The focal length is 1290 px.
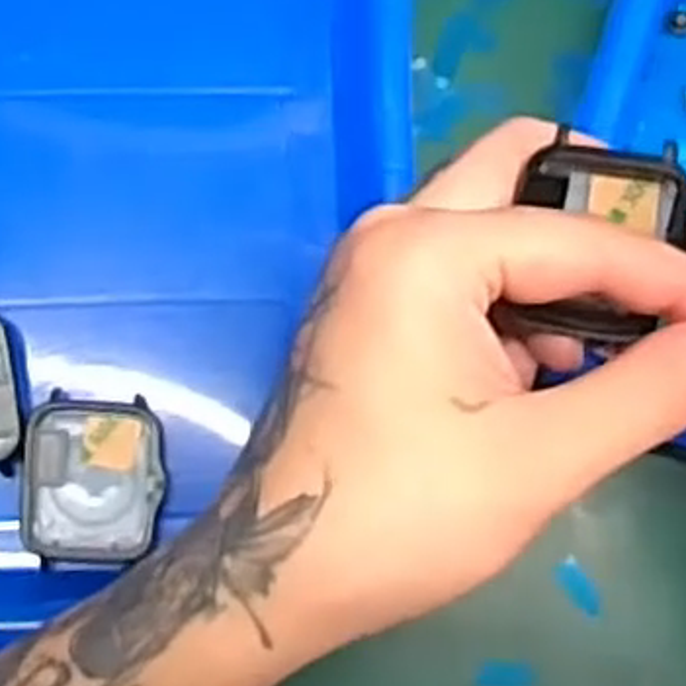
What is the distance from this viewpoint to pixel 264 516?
0.859ft

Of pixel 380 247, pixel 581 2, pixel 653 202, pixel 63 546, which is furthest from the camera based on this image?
pixel 581 2

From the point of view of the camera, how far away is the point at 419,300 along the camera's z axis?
0.832 feet

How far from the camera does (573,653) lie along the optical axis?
365 mm

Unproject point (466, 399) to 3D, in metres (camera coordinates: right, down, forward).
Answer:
(0.025, 0.011, 0.259)

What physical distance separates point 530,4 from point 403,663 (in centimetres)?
19.9

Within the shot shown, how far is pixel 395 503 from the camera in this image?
0.840ft

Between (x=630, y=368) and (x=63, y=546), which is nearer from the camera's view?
(x=630, y=368)

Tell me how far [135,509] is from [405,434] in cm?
12.5

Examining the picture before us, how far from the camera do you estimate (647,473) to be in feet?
1.243

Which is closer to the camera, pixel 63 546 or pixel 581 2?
pixel 63 546

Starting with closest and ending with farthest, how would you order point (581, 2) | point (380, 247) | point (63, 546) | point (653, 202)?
point (380, 247) < point (653, 202) < point (63, 546) < point (581, 2)

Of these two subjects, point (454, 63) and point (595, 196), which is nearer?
point (595, 196)

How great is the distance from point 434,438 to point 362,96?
141 millimetres

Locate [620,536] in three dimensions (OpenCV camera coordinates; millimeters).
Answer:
(80, 56, 373)

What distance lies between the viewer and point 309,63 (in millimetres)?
383

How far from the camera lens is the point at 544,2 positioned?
15.53 inches

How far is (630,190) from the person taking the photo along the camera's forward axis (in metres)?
0.290

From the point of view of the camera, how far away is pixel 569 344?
0.996 feet

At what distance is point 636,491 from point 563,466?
0.402 feet

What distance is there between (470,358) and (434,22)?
0.172 metres

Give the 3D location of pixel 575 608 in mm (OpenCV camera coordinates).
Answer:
(66, 76, 368)
